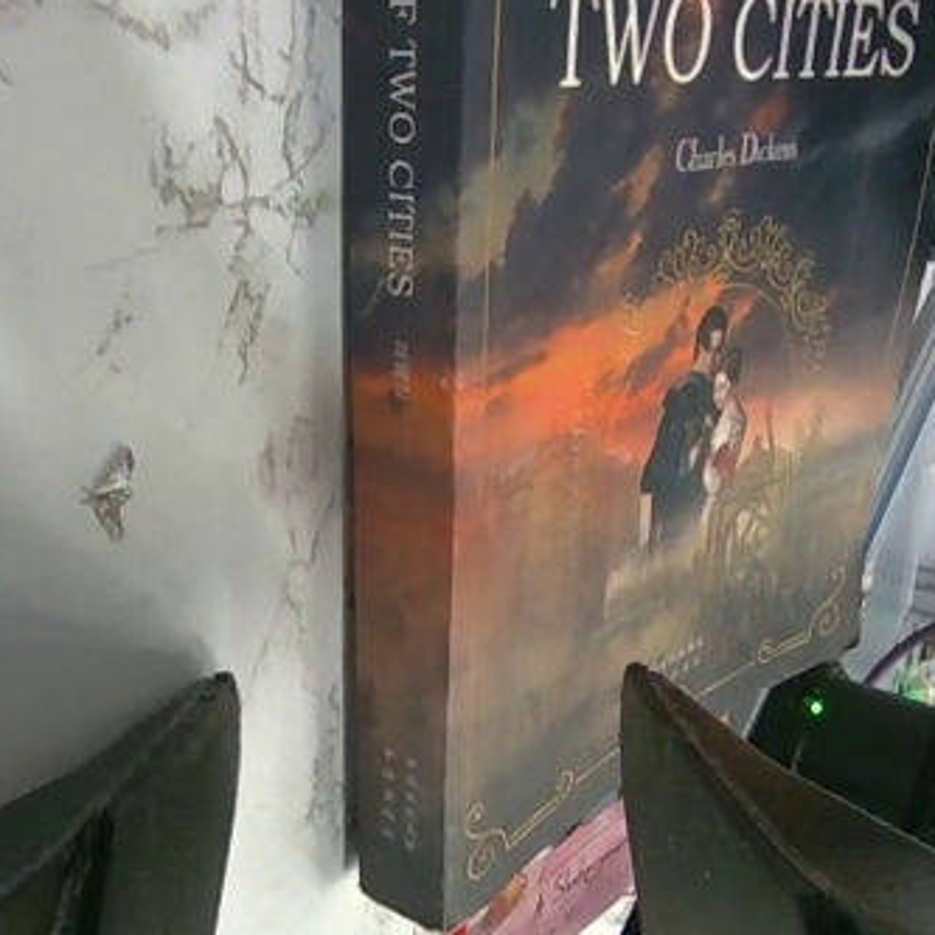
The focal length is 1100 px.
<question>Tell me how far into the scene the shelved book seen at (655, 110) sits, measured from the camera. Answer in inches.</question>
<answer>about 6.3 inches</answer>
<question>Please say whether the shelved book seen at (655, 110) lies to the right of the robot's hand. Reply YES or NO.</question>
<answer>YES</answer>
